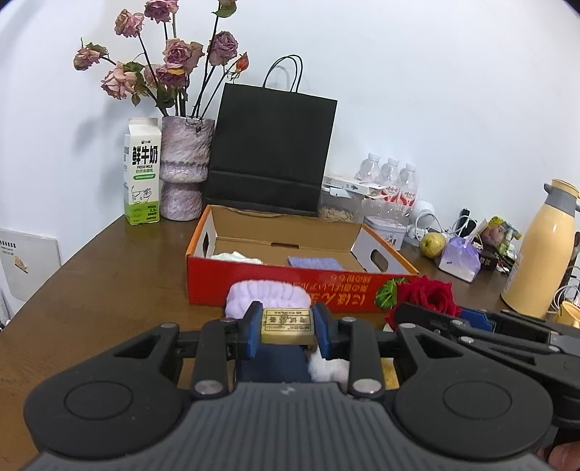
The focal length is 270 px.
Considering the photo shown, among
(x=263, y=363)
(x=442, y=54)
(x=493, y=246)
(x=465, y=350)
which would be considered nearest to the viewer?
(x=465, y=350)

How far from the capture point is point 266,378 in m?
0.21

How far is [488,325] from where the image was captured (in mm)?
140

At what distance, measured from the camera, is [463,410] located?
0.04 meters

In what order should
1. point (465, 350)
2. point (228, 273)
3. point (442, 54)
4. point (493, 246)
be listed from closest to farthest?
point (465, 350), point (228, 273), point (442, 54), point (493, 246)

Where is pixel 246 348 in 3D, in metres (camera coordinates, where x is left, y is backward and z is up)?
(0.016, -0.097, -0.041)

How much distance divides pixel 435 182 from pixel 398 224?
24.0cm

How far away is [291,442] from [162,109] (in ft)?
2.04

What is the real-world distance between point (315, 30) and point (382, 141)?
0.36 meters

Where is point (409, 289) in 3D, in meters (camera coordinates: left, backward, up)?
(-0.084, -0.173, -0.033)

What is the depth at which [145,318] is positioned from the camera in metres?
0.29

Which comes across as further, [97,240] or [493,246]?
[493,246]

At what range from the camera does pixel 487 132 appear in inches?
27.45

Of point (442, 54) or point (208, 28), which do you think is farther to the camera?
point (442, 54)

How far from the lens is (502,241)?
75.6 cm

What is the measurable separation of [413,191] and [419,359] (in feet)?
2.41

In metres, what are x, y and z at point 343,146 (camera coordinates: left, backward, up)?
(-0.147, -0.686, 0.256)

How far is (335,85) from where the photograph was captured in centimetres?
61.8

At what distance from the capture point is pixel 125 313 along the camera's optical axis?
11.16 inches

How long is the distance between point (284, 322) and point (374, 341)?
5.9cm

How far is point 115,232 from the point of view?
18.79 inches

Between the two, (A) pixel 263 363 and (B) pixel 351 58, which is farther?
(B) pixel 351 58
